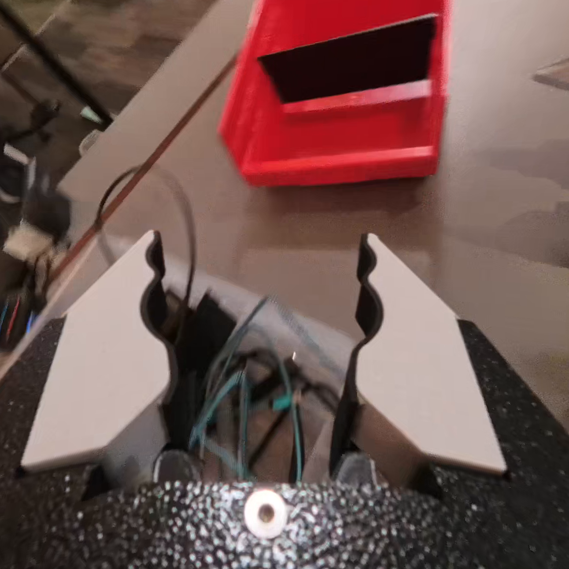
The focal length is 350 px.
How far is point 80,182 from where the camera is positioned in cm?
58.1

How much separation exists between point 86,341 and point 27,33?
7.006ft

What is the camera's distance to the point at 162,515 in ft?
0.16

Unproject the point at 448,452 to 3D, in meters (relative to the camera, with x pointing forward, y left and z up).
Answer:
(0.065, -0.028, -0.029)

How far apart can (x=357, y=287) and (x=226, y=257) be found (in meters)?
0.16

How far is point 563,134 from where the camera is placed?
35.1 cm

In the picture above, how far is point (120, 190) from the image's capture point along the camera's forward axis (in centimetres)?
53.8

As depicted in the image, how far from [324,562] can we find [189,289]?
14.28 inches

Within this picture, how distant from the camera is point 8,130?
2.31 m

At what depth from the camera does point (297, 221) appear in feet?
1.35

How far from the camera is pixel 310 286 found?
14.72 inches

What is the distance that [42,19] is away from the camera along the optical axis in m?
3.01

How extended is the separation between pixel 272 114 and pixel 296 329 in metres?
0.28

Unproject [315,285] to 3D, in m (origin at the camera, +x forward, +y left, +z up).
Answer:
(0.372, -0.030, 0.000)

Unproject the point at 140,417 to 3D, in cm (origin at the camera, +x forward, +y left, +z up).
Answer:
(6.6, 2.7, -2.5)

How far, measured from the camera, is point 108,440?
6.1cm
